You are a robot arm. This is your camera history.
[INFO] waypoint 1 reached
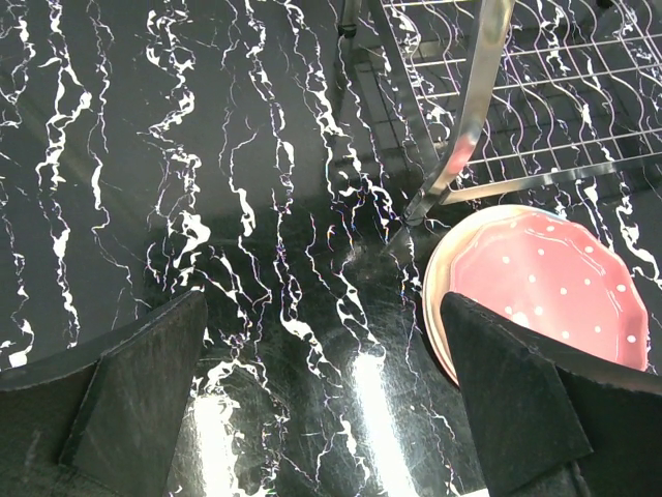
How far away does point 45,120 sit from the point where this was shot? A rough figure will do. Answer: 418 mm
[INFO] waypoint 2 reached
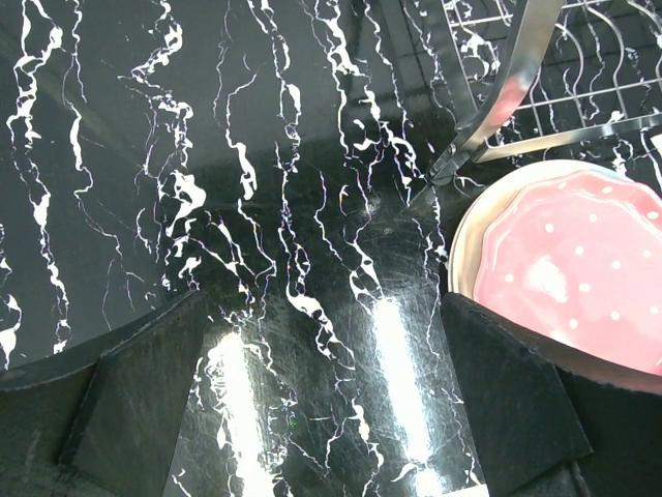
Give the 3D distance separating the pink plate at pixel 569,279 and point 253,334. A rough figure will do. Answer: 263 mm
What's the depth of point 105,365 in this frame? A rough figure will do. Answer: 82 mm
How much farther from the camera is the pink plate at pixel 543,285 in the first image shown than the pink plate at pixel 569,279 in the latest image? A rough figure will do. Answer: 62 mm
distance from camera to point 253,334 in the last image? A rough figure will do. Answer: 336 mm
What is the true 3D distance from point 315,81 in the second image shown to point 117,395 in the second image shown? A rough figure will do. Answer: 344 mm
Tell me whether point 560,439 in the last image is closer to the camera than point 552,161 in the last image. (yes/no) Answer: yes
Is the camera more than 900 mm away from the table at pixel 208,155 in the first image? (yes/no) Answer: no
